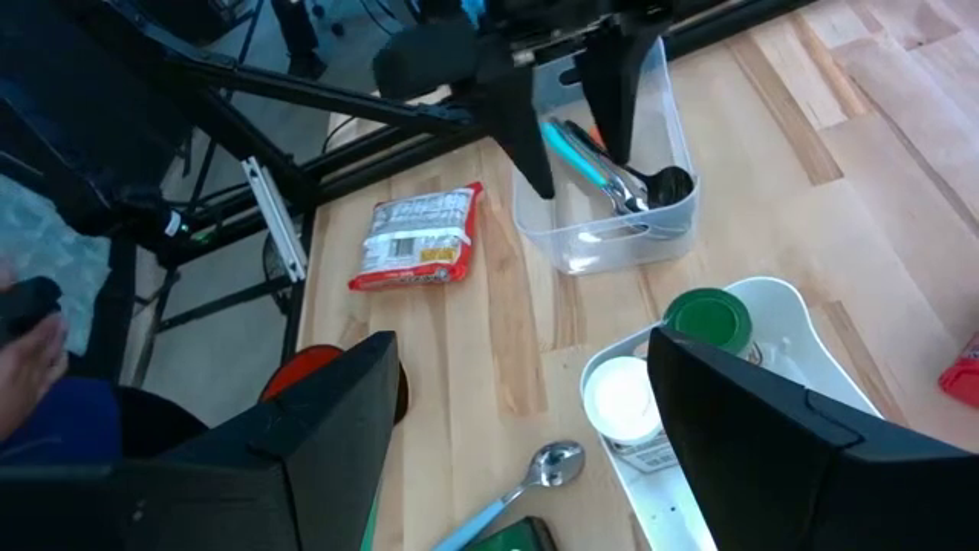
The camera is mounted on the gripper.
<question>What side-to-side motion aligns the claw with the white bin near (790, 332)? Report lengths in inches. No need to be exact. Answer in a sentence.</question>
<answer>Measured left/right from the fingertips, the white bin near (790, 332) sits 7 inches right.</answer>
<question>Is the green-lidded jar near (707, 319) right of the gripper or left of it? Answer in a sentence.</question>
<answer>To reach the green-lidded jar near (707, 319), the hand has to go right.</answer>
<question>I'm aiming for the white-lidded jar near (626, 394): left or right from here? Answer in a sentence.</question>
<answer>The white-lidded jar near (626, 394) is positioned to the gripper's right.</answer>
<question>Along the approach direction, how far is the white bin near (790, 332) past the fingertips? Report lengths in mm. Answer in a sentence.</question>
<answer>To be level with the white bin near (790, 332), the gripper must still advance 177 millimetres.</answer>
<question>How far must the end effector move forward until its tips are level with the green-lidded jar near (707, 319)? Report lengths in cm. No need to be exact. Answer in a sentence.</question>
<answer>Along the tool axis, the green-lidded jar near (707, 319) sits beyond the tool tip by 14 centimetres.</answer>
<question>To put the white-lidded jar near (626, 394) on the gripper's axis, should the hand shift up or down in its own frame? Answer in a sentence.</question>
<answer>In the gripper frame, pointing straight at the white-lidded jar near (626, 394) requires the gripper to move down.</answer>
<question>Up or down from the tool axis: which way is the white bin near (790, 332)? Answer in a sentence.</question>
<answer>For pointing at the white bin near (790, 332), the required vertical shift in the end effector's frame is down.</answer>
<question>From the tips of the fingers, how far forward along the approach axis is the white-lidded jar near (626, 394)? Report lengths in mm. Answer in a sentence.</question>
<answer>The remaining forward travel before the fingers are even with the white-lidded jar near (626, 394) is 125 millimetres.</answer>
